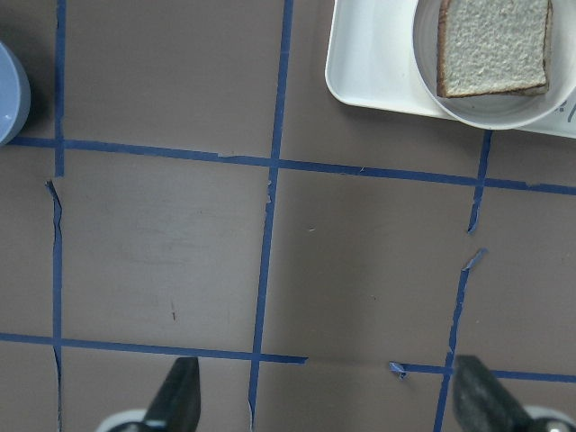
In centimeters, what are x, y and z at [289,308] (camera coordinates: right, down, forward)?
(-0.1, 10.9, 50.2)

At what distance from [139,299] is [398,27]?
0.427 metres

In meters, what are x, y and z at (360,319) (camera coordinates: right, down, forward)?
(0.085, 0.124, 0.506)

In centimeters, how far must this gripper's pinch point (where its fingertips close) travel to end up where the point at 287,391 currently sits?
39.4

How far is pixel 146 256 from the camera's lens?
487 millimetres

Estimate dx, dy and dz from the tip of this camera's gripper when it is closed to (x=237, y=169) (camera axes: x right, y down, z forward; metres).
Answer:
(-0.073, -0.112, 0.314)

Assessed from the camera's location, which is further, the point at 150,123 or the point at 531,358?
the point at 531,358

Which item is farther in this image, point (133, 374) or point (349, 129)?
point (133, 374)

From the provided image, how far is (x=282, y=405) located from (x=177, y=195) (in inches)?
11.40

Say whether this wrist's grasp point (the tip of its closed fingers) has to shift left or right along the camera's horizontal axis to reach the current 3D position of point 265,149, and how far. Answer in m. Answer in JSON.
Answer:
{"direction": "left", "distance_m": 0.040}

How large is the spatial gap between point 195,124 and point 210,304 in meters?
0.211

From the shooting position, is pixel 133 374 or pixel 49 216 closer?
pixel 49 216

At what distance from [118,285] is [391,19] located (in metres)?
0.432

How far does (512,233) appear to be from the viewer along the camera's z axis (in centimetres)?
49.2

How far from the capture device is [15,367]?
0.504 m

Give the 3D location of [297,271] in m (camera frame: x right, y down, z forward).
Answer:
(0.008, 0.064, 0.495)

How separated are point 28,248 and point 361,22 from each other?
455 millimetres

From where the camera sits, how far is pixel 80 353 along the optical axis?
0.504 meters

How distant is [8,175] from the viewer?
46.7 cm

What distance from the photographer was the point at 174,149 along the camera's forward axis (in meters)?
0.469

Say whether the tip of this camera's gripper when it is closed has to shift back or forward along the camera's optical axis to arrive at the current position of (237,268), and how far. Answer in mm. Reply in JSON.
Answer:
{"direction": "forward", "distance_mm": 333}

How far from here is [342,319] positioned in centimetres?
50.6

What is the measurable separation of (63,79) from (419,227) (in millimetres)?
431

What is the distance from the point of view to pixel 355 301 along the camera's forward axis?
0.503 metres

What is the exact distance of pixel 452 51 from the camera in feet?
1.393
